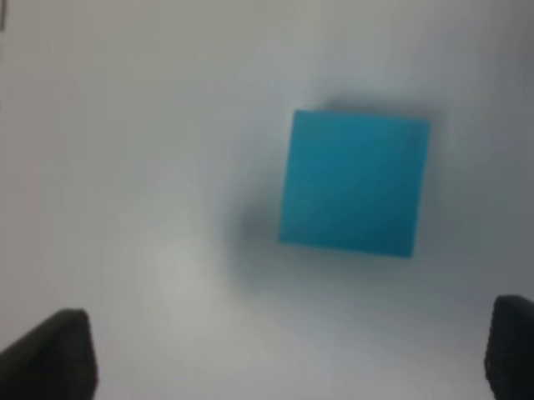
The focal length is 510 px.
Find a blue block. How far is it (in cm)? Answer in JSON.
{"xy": [356, 166], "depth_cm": 15.0}
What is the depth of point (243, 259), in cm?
19.7
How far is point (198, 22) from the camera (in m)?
0.198
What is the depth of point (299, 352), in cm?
19.5
